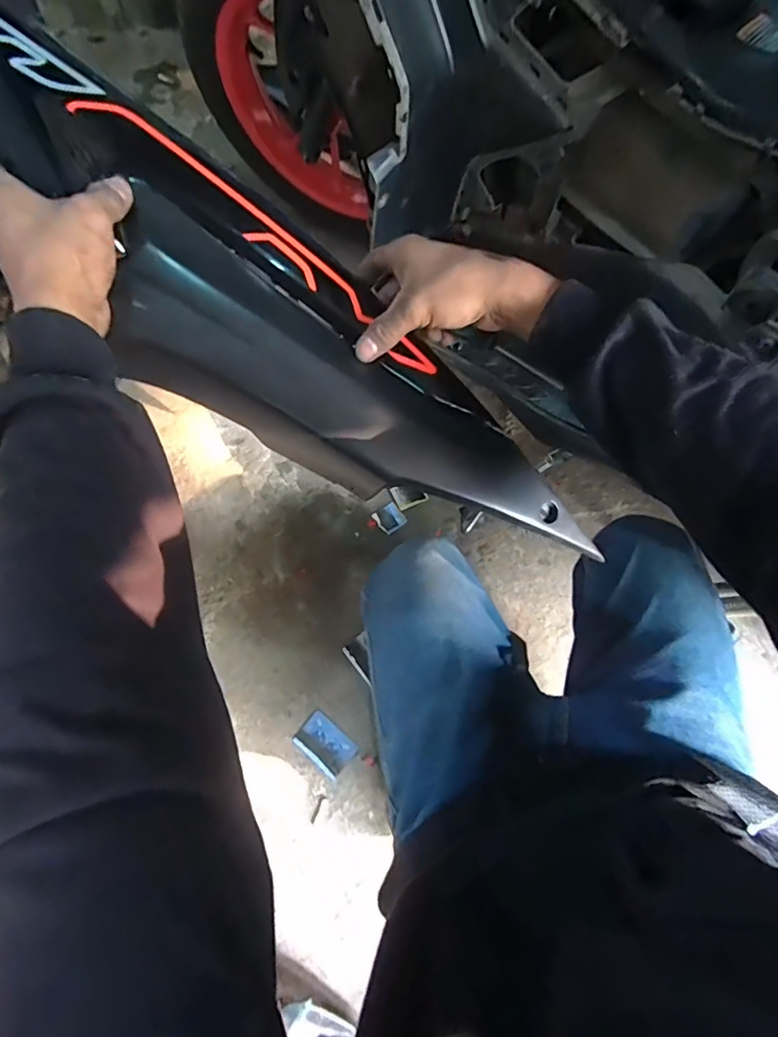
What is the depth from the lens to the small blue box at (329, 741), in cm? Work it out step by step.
Opposite edges: (303, 723), (347, 765)
Actual size across the line of sight ≈ 9.4 cm
Apparent size = √((347 − 303)² + (765 − 723)²) = 61 px
Focal length ≈ 500 px
Distance from the camera = focal length × actual size ÷ apparent size = 500 × 9.4 ÷ 61 = 77.0 cm
